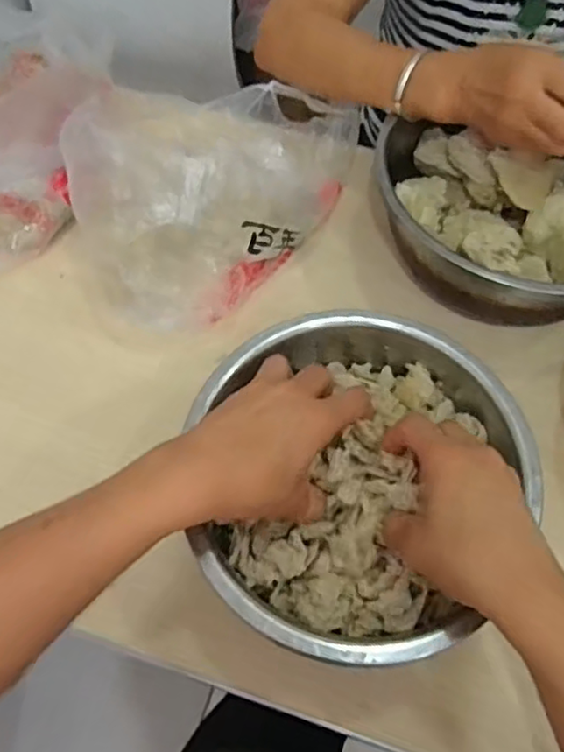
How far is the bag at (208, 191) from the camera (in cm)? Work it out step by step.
Edges: (59, 144), (356, 144)
Real span ~ 27.1 cm
Span in pixels = 356 - 59 = 297 px
Focal length ~ 640 px
Depth = focal length * real span / span in pixels = 640 * 27.1 / 297 = 58.4 cm
